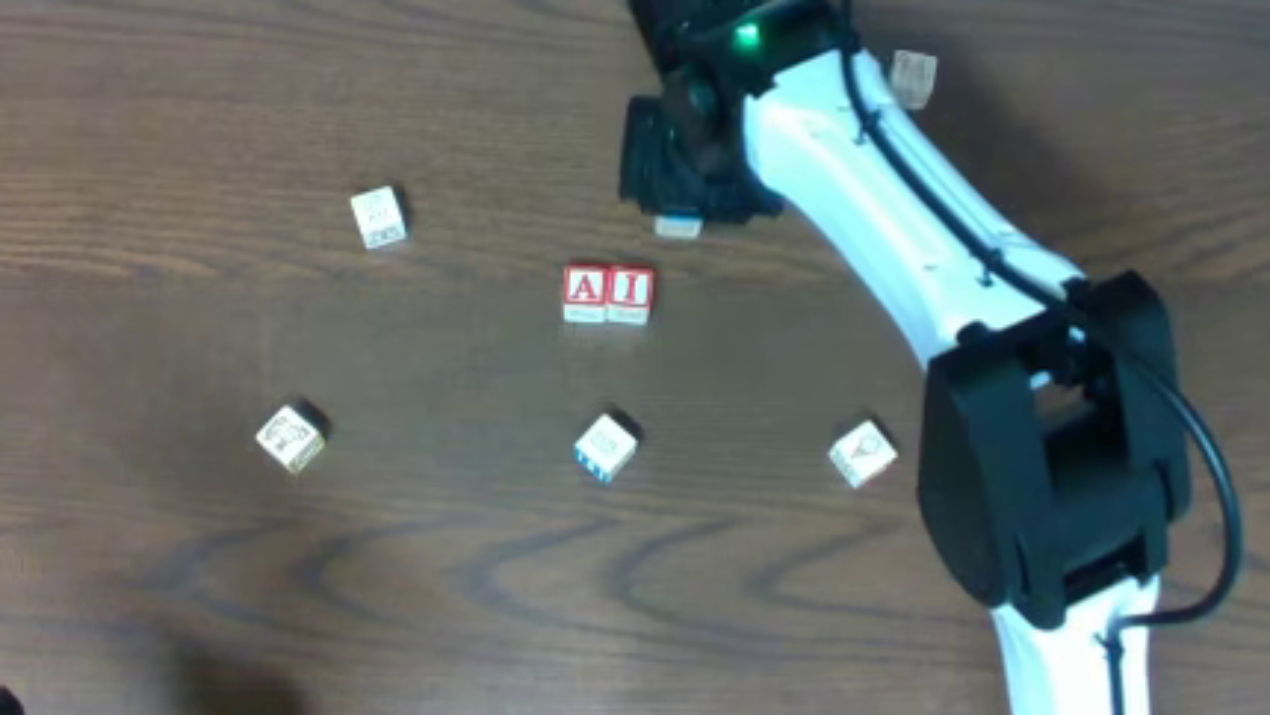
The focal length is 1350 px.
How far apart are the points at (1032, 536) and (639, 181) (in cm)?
36.4
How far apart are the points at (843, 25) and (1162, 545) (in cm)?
27.6
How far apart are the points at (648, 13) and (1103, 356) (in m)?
0.314
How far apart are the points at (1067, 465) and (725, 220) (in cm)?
34.1
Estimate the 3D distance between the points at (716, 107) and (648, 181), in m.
0.170
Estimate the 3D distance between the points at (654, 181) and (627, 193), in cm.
1.8
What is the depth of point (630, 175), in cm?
81.7
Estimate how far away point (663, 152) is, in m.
0.814
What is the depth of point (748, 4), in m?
0.708
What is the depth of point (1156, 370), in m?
0.521
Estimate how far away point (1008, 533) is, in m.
0.526
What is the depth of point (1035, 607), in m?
0.550
